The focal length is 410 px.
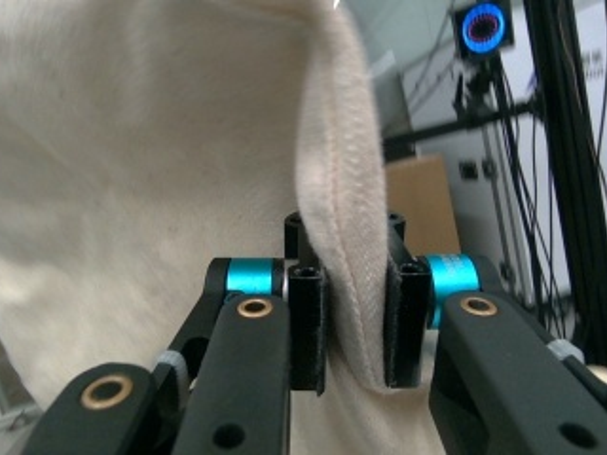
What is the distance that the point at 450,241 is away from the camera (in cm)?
182.3

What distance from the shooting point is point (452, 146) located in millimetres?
2191

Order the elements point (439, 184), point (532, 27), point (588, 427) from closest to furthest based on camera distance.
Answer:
point (588, 427) → point (532, 27) → point (439, 184)

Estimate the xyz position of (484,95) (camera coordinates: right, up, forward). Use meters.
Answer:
(0.482, 0.351, 1.098)

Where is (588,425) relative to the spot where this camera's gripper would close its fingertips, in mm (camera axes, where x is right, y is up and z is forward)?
(26, -17, -64)

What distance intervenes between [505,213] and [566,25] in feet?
3.39

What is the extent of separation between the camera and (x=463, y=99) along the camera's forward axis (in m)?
1.15

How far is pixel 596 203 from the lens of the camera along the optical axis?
1156 millimetres

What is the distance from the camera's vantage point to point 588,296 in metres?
1.20

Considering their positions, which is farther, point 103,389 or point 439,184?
point 439,184

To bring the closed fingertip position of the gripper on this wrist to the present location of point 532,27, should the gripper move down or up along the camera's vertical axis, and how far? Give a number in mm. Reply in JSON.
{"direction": "up", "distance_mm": 543}

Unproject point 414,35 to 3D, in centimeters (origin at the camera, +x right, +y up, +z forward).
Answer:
(67.5, 117.4, 250.7)

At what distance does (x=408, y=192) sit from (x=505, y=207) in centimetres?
53.6

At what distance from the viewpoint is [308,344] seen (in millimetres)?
86

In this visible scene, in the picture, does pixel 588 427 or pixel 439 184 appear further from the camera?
pixel 439 184

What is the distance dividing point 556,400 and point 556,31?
1306 mm

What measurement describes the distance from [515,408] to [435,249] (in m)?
1.85

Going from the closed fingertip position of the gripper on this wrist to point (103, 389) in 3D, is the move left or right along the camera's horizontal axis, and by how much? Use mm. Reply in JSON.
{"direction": "left", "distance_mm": 35}

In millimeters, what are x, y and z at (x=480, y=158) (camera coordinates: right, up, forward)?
(863, 338, 2013)

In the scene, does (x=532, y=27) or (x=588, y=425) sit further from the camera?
(x=532, y=27)

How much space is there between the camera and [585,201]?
45.62 inches

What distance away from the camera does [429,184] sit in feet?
5.80

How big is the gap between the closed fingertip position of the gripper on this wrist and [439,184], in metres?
1.77

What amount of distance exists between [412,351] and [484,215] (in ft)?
7.20

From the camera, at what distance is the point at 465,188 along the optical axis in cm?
218.1

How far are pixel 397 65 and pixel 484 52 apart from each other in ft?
5.38

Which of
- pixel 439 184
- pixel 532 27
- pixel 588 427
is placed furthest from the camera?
pixel 439 184
